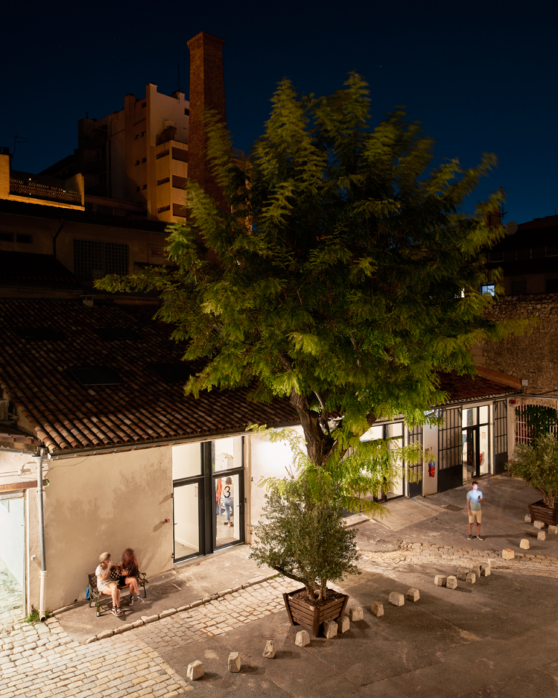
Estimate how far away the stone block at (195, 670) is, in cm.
803.1
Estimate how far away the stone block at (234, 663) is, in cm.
820.3
